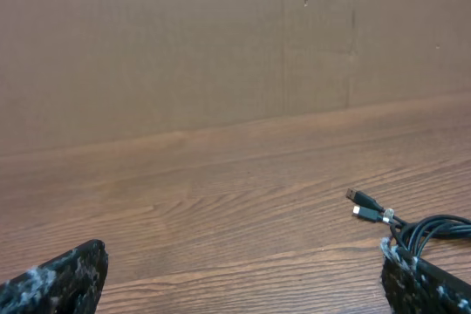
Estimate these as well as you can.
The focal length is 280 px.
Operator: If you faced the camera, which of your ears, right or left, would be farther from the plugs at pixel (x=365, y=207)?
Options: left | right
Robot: right
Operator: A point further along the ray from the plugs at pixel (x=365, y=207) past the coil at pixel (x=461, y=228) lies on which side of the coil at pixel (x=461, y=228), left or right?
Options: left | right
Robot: right
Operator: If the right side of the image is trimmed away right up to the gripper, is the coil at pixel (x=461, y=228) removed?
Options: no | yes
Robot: yes
